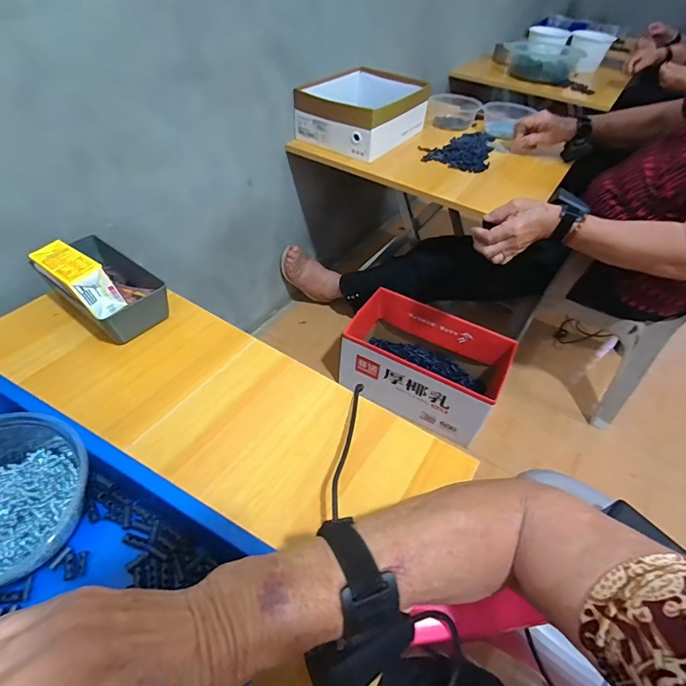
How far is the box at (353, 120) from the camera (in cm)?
96.6
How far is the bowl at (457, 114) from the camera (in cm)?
110.6
